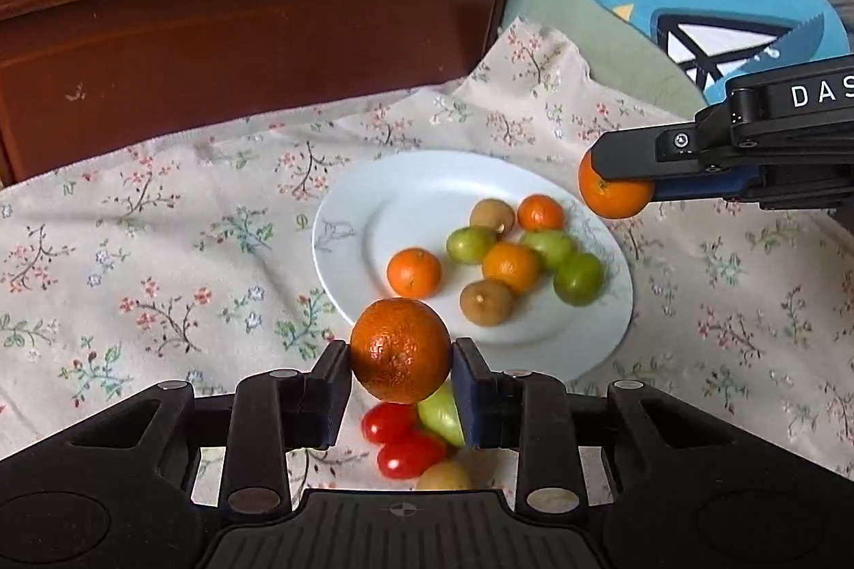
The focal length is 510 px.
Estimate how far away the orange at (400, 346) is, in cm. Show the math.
Physical size ≈ 3.1 cm
Opposite edges: (400, 297), (400, 403)
Apparent size = 403 - 297 = 106 px
Distance from the camera = focal length × physical size / apparent size = 510 × 3.1 / 106 = 14.9 cm
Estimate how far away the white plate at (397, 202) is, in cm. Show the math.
Physical size ≈ 20.5 cm
Opposite edges: (319, 208), (632, 308)
Apparent size = √((632 - 319)² + (308 - 208)²) = 329 px
Distance from the camera = focal length × physical size / apparent size = 510 × 20.5 / 329 = 31.8 cm
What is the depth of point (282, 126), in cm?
39.5
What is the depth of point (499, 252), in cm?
28.3
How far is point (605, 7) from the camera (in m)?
0.375
